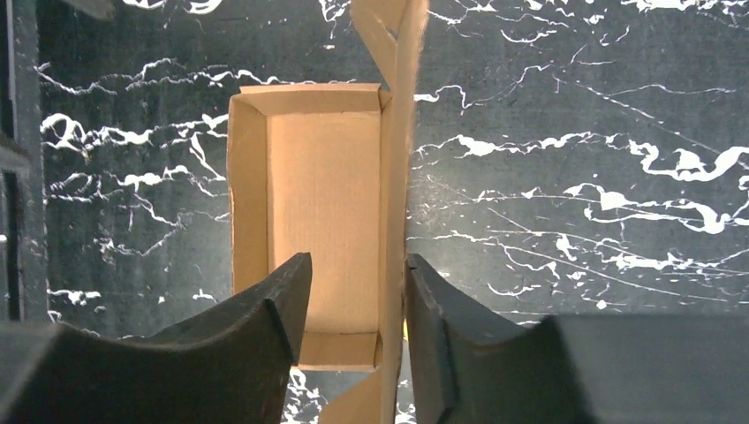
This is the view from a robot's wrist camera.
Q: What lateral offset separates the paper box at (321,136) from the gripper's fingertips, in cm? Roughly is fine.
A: Left by 3 cm
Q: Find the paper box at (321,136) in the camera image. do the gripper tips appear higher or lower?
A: Lower
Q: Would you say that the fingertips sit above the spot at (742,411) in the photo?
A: Yes
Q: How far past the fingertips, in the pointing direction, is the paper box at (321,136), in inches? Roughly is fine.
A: About 6 in
